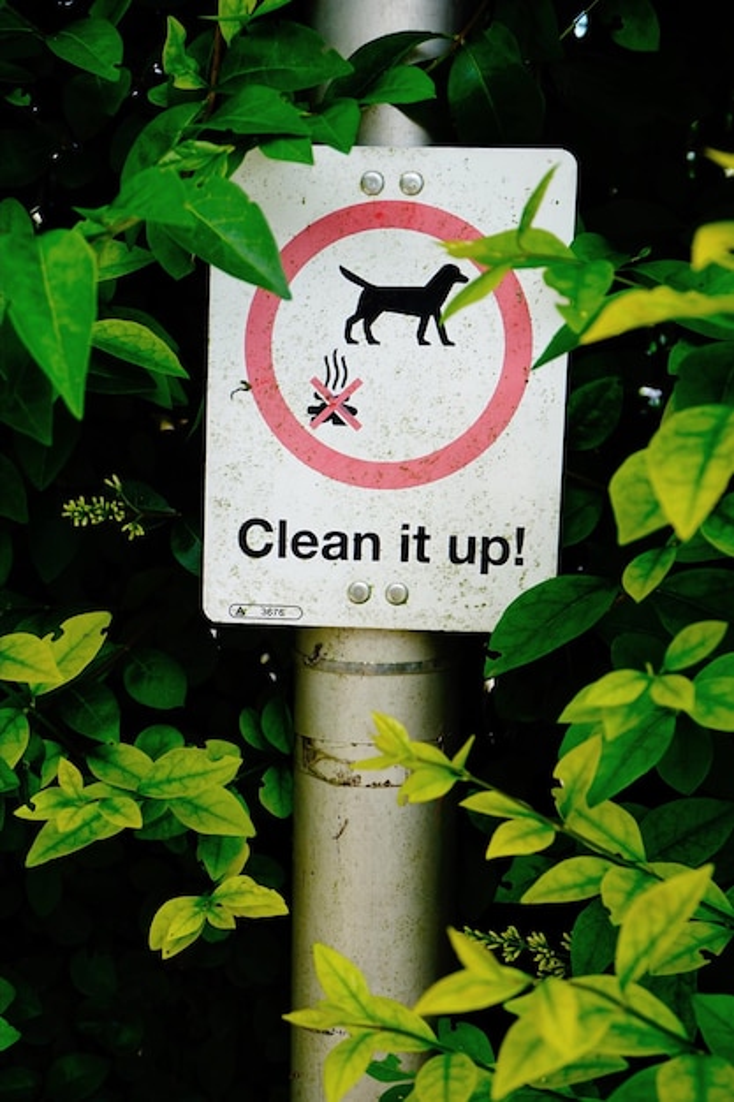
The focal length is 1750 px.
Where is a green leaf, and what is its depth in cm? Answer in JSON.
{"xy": [282, 58], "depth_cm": 78.2}
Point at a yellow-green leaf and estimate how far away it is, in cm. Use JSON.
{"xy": [657, 923], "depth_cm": 60.1}
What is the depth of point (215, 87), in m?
0.792
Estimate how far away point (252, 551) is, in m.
0.832
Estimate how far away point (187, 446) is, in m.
0.967
